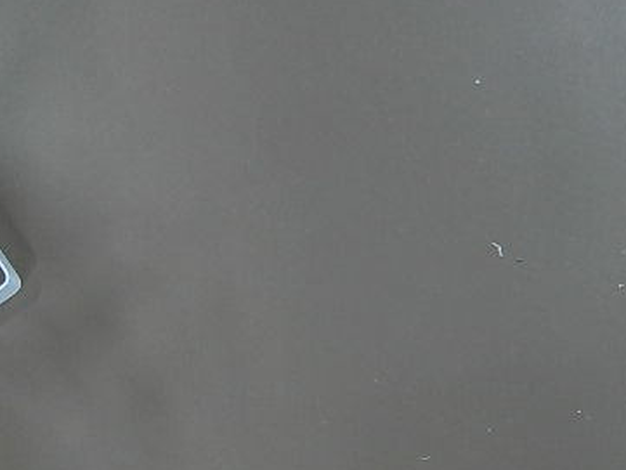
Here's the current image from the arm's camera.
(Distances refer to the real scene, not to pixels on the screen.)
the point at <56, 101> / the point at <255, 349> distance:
6 inches
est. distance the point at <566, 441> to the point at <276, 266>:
6 inches
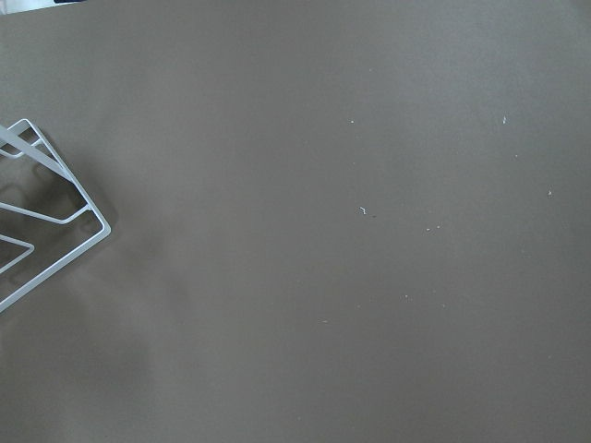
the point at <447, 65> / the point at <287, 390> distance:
13 inches
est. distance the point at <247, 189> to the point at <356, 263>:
5 inches
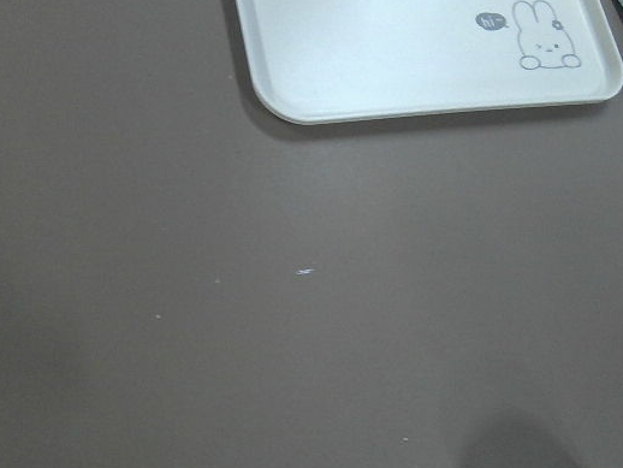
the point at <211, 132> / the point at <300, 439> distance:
8 inches
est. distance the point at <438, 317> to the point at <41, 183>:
10 inches
